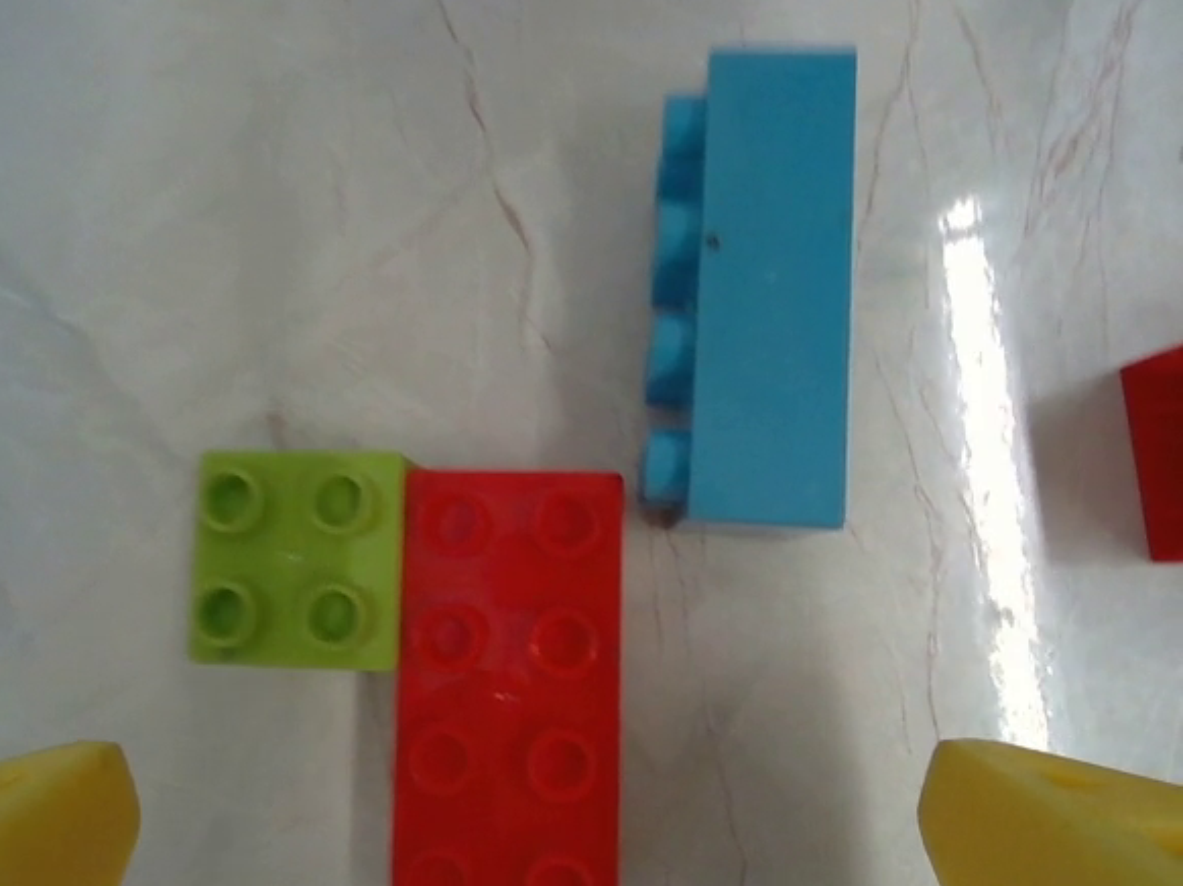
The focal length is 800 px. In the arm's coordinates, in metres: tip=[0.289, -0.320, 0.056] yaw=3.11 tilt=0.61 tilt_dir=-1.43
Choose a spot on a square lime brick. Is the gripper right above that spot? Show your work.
Square lime brick: pixel (295, 557)
Going straight down, the gripper lands at: (541, 759)
Gap right in the image ≈ -0.035 m
Gap up in the image ≈ 0.028 m
Image right, in the arm's axes = (cos(yaw), sin(yaw)) = (cos(3.11), sin(3.11)) = (-1.000, 0.032)
Image up, in the arm's axes = (-sin(yaw), cos(yaw)) = (-0.032, -1.000)
Move = gap right * image right + gap up * image up = -0.035 * (-1.000, 0.032) + 0.028 * (-0.032, -1.000) = (0.034, -0.029) m
New position = tip + move = (0.289, -0.320) + (0.034, -0.029) = (0.323, -0.349) m
Distance to move = sqrt(0.034^2 + (-0.029)^2) = 0.045 m
Lined up (within 0.02 m)? 0.045 >= 0.02, so no
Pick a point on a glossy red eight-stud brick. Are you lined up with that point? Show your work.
Glossy red eight-stud brick: pixel (507, 702)
Going straight down, the gripper lands at: (541, 759)
Gap right in the image ≈ -0.004 m
Gap up in the image ≈ 0.008 m
Image right, in the arm's axes = (cos(yaw), sin(yaw)) = (cos(3.11), sin(3.11)) = (-1.000, 0.032)
Image up, in the arm's axes = (-sin(yaw), cos(yaw)) = (-0.032, -1.000)
Move = gap right * image right + gap up * image up = -0.004 * (-1.000, 0.032) + 0.008 * (-0.032, -1.000) = (0.004, -0.008) m
New position = tip + move = (0.289, -0.320) + (0.004, -0.008) = (0.293, -0.328) m
Distance to move = sqrt(0.004^2 + (-0.008)^2) = 0.009 m
Lined up (within 0.02 m)? 0.009 < 0.02, so yes
